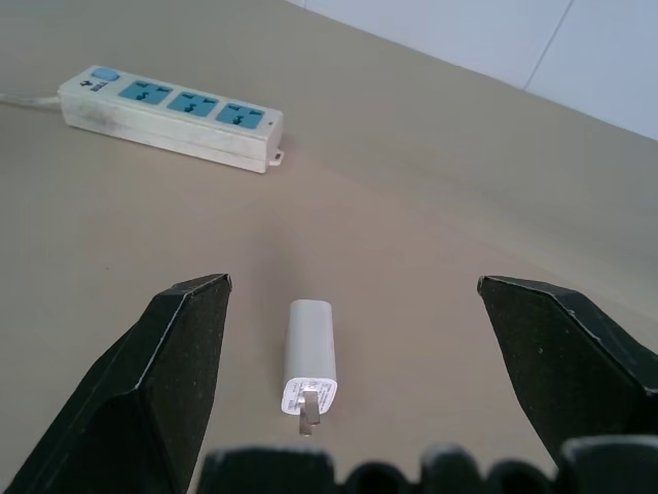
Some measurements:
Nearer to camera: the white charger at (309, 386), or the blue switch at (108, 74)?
the white charger

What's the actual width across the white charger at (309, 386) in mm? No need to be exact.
about 24 millimeters

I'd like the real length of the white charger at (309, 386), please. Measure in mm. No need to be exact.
about 68 millimeters

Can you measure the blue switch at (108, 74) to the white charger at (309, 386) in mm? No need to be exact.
about 308 millimeters

